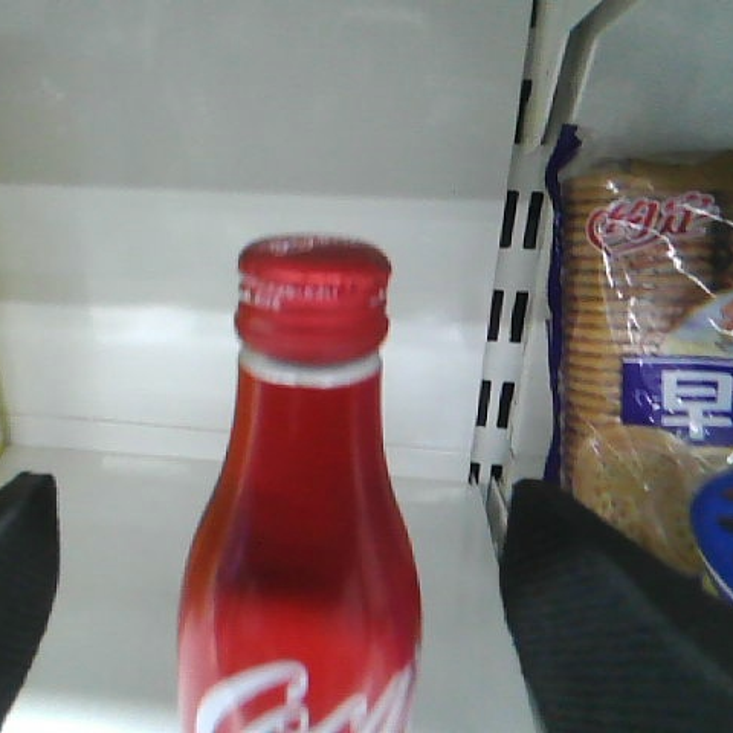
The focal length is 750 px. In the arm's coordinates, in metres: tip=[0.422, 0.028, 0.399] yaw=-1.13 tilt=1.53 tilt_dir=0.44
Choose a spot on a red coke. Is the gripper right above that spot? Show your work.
Red coke: at (300, 603)
Spot straight below the gripper: (281, 666)
Gap right in the image ≈ 0.003 m
Gap up in the image ≈ 0.006 m
Image right, in the arm's axes = (cos(yaw), sin(yaw)) = (cos(-1.13), sin(-1.13)) = (0.427, -0.904)
Image up, in the arm's axes = (-sin(yaw), cos(yaw)) = (0.904, 0.427)
Move = gap right × image right + gap up × image up = 0.003 × (0.427, -0.904) + 0.006 × (0.904, 0.427) = (0.007, 0.000) m
Goal = tip + move = (0.422, 0.028) + (0.007, 0.000) = (0.429, 0.028) m
Distance to move = √(0.007² + 0.000²) = 0.007 m
Lined up (within 0.02 m)? 0.007 < 0.02, so yes
